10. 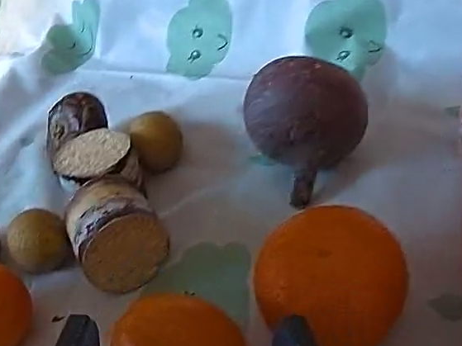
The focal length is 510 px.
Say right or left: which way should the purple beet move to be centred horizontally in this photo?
left
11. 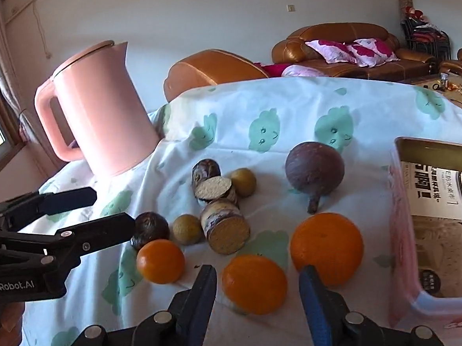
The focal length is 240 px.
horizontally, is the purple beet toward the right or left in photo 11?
right
